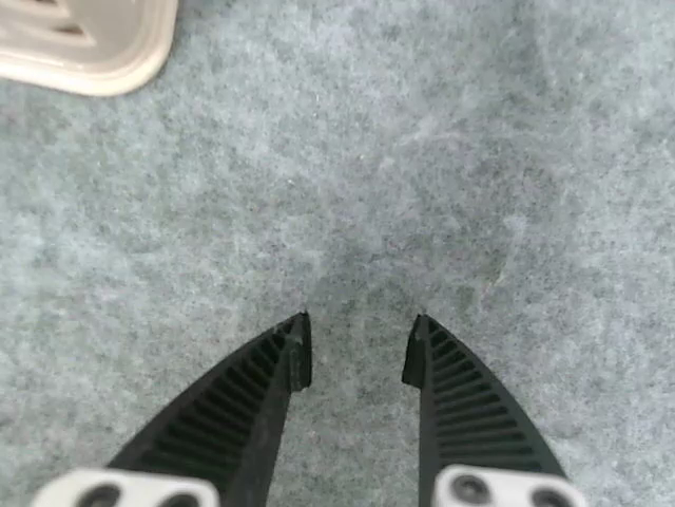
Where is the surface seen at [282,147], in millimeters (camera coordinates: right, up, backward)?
(-14, 27, -131)

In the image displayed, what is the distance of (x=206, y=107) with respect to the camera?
5.00 inches

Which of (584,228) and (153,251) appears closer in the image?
(153,251)

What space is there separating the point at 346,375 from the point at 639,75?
0.128 m

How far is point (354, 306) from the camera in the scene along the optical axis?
0.136 m

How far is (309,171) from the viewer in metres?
0.132

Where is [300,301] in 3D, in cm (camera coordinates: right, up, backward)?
(-0.9, -1.5, -13.4)

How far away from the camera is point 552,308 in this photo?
0.485 feet

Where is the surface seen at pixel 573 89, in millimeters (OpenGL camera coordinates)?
(72, 48, -145)

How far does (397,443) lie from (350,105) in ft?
0.322

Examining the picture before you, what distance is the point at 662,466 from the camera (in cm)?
15.8

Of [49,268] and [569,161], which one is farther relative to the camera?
[569,161]

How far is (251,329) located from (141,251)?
3.5 cm

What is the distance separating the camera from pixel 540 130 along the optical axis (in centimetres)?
14.4

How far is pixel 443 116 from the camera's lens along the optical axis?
13.8 cm

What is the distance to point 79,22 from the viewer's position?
89mm

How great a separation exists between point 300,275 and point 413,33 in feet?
0.247

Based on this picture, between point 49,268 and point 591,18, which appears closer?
point 49,268

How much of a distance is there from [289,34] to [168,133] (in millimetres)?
42

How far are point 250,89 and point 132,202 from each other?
43mm

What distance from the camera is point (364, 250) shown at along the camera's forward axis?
0.446ft
